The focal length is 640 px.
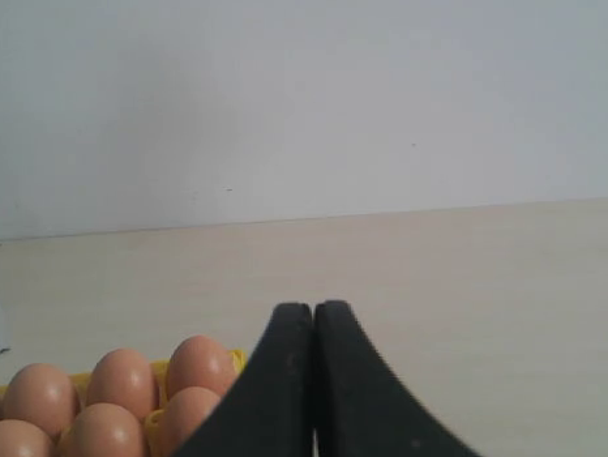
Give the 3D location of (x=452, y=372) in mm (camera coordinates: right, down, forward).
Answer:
(105, 102, 472)

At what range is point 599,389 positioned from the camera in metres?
0.45

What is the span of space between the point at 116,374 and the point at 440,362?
231 millimetres

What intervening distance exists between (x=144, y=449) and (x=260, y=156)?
39.5 cm

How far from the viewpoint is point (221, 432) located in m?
0.08

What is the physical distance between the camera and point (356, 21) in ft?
2.04

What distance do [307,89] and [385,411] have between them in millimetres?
598

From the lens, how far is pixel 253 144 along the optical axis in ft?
2.25

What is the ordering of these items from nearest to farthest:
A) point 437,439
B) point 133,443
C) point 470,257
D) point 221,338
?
point 437,439 → point 133,443 → point 221,338 → point 470,257

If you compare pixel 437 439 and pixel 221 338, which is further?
pixel 221 338

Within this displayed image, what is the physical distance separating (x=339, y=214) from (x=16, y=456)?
1.480 ft

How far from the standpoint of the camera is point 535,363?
475 mm

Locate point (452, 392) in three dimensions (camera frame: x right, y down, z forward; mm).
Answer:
(101, 111, 454)

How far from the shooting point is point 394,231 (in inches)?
26.89

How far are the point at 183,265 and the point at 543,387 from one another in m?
0.35

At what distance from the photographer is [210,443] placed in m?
0.08

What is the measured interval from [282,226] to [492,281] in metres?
0.24

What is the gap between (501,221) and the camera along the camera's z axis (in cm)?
68.5

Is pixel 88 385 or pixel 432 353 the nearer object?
pixel 88 385

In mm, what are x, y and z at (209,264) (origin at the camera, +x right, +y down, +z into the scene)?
(-95, 36, 652)

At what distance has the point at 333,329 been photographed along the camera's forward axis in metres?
0.10

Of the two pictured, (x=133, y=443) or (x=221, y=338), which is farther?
(x=221, y=338)

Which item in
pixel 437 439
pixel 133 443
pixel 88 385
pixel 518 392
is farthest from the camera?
pixel 518 392
